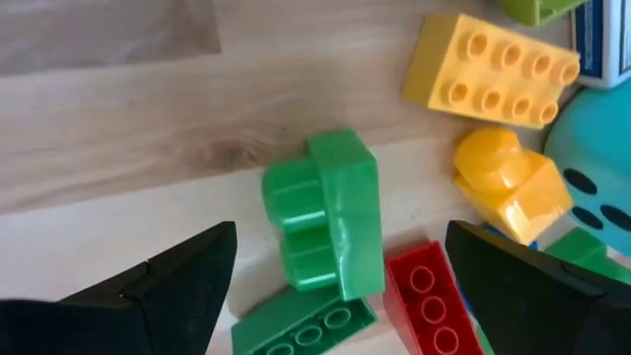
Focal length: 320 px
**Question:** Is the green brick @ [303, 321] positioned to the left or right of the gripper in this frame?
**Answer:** I'd say left.

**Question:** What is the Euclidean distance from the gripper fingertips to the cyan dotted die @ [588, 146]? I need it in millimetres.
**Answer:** 121 mm in a straight line.

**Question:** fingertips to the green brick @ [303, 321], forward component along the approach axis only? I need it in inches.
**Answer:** About 0.8 in, forward only.

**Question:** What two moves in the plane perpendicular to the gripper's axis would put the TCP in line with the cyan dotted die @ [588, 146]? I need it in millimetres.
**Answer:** Move 112 mm right and 21 mm up.

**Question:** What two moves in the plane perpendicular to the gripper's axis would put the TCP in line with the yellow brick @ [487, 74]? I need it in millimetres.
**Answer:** You'd move 52 mm right and 52 mm up.

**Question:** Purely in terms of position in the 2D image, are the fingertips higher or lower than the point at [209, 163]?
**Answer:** The fingertips are lower in the 2D image.

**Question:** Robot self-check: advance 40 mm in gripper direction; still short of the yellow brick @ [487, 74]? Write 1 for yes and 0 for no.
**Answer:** 0

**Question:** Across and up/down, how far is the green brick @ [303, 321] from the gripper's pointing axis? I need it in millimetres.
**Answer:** Move 17 mm left and 57 mm down.

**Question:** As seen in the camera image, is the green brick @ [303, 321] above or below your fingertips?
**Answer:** The green brick @ [303, 321] appears below the fingertips in the camera image.

